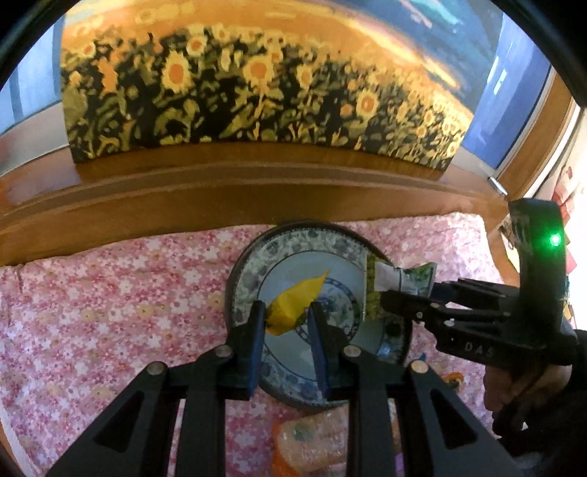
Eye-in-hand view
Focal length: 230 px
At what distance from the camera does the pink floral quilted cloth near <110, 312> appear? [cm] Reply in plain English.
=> Roughly 13.9 cm from the viewpoint.
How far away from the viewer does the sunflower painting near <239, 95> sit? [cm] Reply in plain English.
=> 14.4 cm, roughly.
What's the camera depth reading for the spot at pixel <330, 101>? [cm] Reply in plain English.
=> The spot at pixel <330, 101> sits about 16.8 cm away.
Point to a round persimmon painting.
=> This image doesn't seem to have a round persimmon painting in it.
